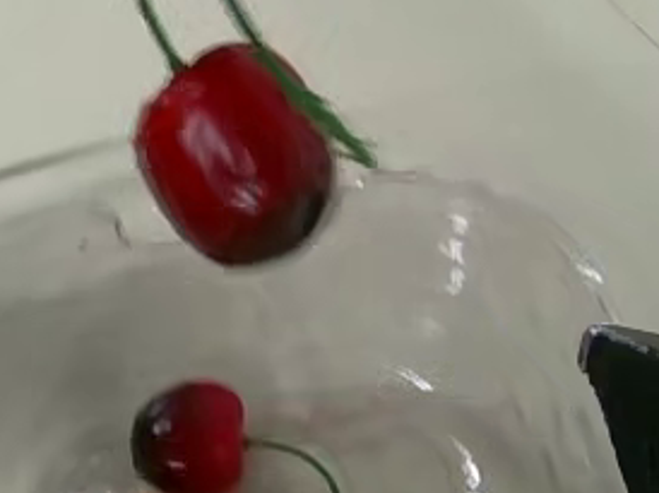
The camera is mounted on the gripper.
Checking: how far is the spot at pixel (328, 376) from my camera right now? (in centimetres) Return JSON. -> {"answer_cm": 27.2}
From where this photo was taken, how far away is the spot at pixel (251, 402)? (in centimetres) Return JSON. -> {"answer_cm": 26.7}
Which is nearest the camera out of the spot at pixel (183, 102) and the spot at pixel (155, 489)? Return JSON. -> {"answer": "spot at pixel (183, 102)"}
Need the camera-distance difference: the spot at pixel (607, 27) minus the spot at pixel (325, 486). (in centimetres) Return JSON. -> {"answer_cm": 13.0}
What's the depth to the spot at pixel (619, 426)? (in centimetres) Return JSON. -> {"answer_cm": 10.1}
